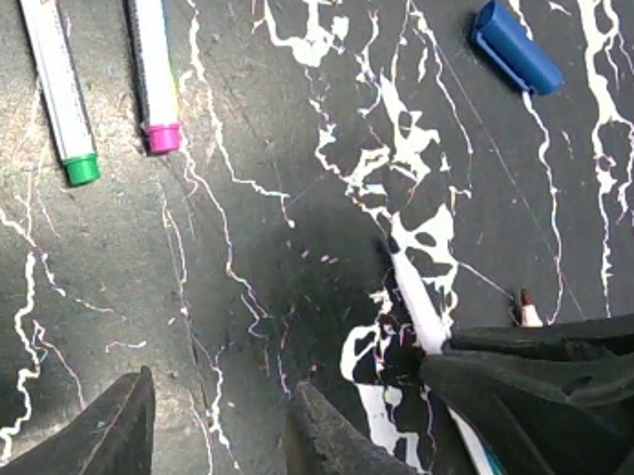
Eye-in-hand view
### Suppose a haze effect is added that grows stronger toward the top of the picture; which of the blue cap at (499,33) or the green cap at (81,168) looks hazier?
The blue cap

### Reading the photo as a north-up map, which of the blue cap at (499,33) or the green cap at (81,168) would you reach first when walking in from its northern edge?
The blue cap

### From the camera's view, to catch the purple cap at (161,137) before it topples sideways into the blue cap at (499,33), put the support on its right or left side?
Right

### For someone opposite the camera, to bring the blue cap at (499,33) closer to the purple cap at (161,137), should I say move it to your left or right?
Right

